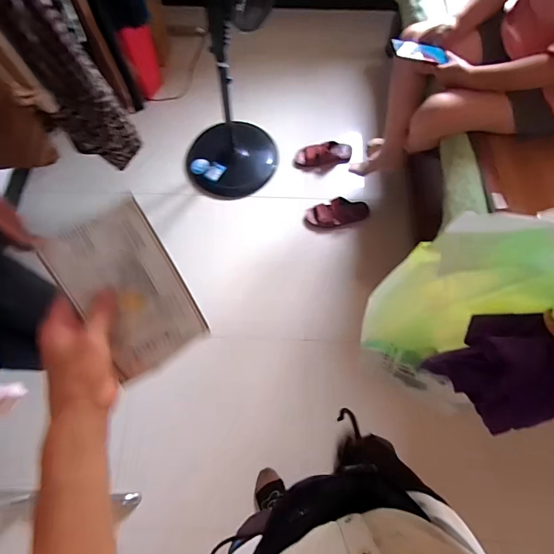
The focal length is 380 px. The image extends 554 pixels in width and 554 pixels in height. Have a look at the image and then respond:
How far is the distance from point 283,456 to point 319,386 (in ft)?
0.895

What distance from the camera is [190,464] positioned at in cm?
130.2

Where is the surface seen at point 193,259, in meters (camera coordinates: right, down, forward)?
(-0.328, -0.068, 1.481)

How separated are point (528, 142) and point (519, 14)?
0.330 metres

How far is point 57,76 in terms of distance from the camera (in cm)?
85.3

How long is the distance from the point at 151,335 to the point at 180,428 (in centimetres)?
108.3

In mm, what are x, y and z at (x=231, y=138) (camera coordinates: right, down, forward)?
(-181, -552, 1506)

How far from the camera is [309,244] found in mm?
1493

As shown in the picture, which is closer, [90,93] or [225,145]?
[90,93]

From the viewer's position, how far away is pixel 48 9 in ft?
2.631

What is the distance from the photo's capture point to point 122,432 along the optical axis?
4.023 ft

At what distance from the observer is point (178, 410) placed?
1348mm

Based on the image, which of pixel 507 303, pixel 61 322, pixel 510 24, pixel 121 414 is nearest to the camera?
pixel 61 322

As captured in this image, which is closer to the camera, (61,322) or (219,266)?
(61,322)

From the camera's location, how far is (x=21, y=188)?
59.19 inches

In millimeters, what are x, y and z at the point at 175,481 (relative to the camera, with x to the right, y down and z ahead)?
(-339, 682, 1266)

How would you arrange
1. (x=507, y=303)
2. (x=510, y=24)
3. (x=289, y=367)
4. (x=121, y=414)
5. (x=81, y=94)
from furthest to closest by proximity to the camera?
1. (x=289, y=367)
2. (x=121, y=414)
3. (x=510, y=24)
4. (x=81, y=94)
5. (x=507, y=303)

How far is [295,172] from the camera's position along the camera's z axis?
159.7cm

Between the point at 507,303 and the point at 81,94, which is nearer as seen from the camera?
the point at 507,303

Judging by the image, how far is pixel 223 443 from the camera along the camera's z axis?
135.8cm

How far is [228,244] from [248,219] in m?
0.134

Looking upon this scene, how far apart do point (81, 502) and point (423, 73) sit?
1.266m

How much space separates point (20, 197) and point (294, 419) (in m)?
1.379
